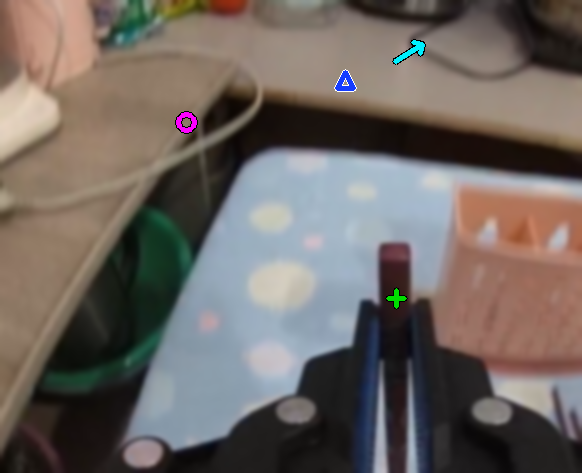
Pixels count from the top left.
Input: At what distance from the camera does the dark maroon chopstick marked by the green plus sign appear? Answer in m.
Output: Measured from the camera, the dark maroon chopstick marked by the green plus sign is 0.113 metres away.
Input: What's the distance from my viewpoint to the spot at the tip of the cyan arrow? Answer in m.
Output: From the viewpoint of this photo, the spot at the tip of the cyan arrow is 0.764 metres away.
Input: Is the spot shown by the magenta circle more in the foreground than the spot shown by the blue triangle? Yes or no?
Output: yes
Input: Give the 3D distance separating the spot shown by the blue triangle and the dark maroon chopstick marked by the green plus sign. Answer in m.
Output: The 3D distance between the spot shown by the blue triangle and the dark maroon chopstick marked by the green plus sign comes to 0.599 metres.
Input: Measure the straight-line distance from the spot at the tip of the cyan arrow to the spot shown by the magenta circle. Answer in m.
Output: Straight-line distance, the spot at the tip of the cyan arrow to the spot shown by the magenta circle: 0.449 metres.
